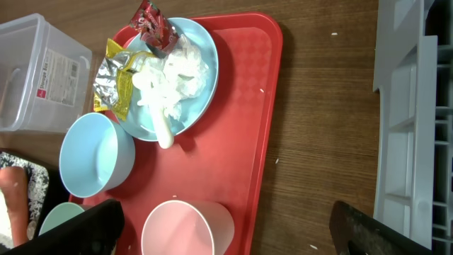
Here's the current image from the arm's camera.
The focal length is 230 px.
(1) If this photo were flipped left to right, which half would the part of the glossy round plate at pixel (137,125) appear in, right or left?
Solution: Right
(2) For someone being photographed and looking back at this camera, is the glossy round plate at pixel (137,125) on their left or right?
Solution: Right
